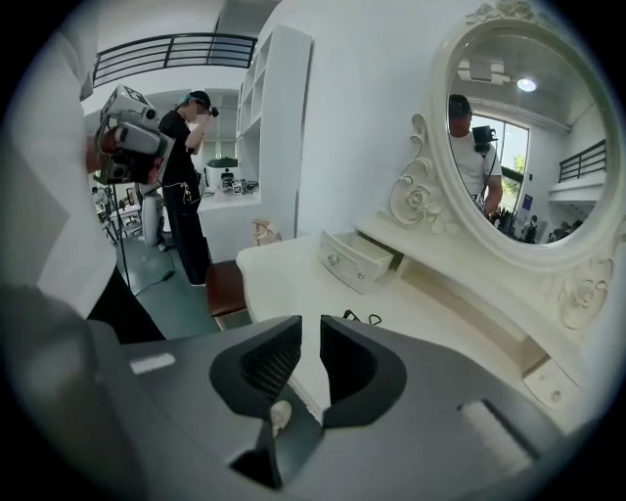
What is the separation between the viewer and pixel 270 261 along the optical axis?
0.388 m

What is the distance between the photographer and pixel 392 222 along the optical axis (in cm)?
43.3

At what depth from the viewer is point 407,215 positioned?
38.4 centimetres

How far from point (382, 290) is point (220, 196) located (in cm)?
105.7

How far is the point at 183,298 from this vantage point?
3.488 ft

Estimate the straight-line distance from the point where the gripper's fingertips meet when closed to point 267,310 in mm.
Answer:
193

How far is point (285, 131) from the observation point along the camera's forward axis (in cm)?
75.7

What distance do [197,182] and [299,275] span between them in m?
1.142

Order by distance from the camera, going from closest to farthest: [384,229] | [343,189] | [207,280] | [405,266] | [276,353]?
[276,353] → [405,266] → [384,229] → [343,189] → [207,280]

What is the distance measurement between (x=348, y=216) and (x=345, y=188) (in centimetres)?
13.2

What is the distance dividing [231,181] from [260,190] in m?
0.594

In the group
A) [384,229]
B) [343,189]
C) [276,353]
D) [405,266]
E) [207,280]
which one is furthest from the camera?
[207,280]

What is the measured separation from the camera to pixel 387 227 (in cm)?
41.2

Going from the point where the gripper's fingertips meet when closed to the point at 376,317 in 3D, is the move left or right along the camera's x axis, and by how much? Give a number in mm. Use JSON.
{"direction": "right", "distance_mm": 135}

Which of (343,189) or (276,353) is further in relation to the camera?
(343,189)

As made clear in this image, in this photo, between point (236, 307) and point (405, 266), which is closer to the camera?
point (405, 266)

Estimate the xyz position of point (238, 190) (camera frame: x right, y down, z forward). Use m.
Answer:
(-0.595, -0.462, 1.072)

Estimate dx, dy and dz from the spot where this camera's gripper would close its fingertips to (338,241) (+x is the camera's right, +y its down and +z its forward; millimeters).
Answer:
(69, -68, 231)

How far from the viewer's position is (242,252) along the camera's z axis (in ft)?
1.325

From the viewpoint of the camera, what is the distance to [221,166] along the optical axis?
173.4 cm

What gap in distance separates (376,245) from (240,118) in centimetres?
174.0

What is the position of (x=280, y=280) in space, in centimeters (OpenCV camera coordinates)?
(-7.5, 7.6, 33.6)

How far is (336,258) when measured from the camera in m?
0.338

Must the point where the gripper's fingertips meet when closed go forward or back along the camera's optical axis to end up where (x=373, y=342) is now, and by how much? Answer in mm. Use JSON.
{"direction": "back", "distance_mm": 40}

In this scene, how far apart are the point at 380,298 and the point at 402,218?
251 millimetres

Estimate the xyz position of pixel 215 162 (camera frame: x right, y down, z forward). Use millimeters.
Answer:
(-1384, -1219, 1726)

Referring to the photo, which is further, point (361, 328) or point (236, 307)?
point (236, 307)
